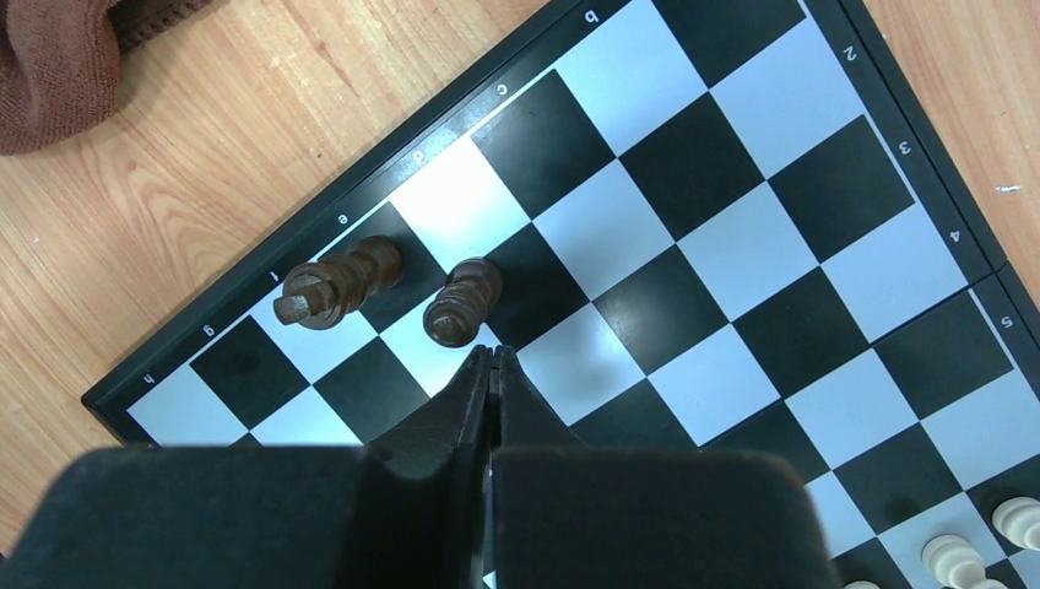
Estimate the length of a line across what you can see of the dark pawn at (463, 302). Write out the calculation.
Real size ≈ 1.4 cm
Opposite edges: (442, 289), (486, 317)
Size in pixels = √((486 − 442)² + (317 − 289)²) = 52 px
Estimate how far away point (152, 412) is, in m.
0.189
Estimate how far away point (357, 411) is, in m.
0.182
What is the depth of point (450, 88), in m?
0.156
